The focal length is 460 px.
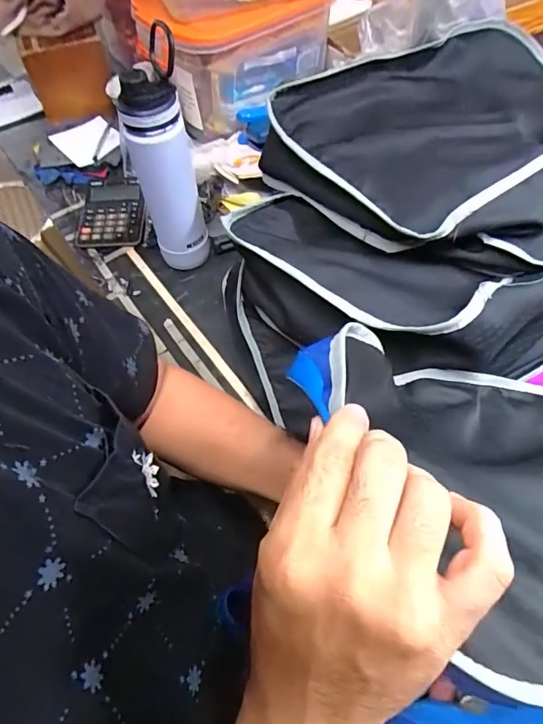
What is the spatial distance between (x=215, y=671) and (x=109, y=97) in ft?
3.143

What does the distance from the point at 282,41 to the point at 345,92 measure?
328 millimetres

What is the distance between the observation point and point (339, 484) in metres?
0.193

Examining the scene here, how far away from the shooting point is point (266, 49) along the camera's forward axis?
805 mm

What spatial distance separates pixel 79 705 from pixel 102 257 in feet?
2.080

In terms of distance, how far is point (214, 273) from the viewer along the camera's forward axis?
726 mm

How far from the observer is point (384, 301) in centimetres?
42.3

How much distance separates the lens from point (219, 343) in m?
0.643

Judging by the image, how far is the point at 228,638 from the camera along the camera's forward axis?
353 mm

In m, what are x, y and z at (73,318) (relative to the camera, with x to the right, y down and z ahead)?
(-0.135, -0.030, 0.316)

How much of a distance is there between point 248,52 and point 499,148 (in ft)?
1.622

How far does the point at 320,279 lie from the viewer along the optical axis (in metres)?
0.438

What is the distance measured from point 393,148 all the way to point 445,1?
0.397 meters

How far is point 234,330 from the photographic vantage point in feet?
2.119

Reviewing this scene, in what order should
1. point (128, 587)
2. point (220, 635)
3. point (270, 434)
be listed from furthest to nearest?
point (270, 434)
point (220, 635)
point (128, 587)

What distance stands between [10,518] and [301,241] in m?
0.377

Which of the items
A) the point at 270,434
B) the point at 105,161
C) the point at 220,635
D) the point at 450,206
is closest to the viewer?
the point at 220,635

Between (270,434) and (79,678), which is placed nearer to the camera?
(79,678)

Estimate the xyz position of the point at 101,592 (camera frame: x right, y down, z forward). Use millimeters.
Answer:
(-101, 136, 273)

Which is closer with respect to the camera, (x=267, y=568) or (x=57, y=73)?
(x=267, y=568)

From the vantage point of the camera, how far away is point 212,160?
80.4 centimetres

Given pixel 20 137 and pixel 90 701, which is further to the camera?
pixel 20 137

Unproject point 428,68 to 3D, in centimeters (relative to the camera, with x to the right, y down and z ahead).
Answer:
(21.8, -40.9, 64.3)
